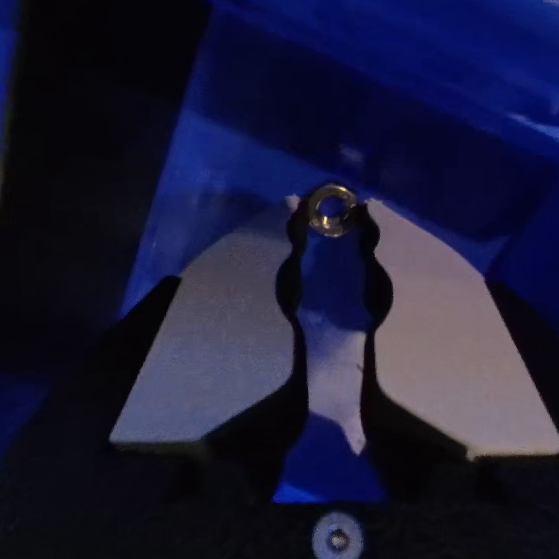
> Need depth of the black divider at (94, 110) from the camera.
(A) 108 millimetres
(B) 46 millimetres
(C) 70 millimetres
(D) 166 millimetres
(A)
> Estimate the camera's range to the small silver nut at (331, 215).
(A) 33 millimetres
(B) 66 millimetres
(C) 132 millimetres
(C)
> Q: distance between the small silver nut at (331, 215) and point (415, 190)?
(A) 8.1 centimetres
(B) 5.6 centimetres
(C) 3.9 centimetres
(C)
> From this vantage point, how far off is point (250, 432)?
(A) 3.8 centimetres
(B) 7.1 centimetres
(B)
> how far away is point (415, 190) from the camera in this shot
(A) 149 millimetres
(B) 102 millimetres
(A)
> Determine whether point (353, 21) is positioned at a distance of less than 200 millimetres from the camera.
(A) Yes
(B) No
(A)
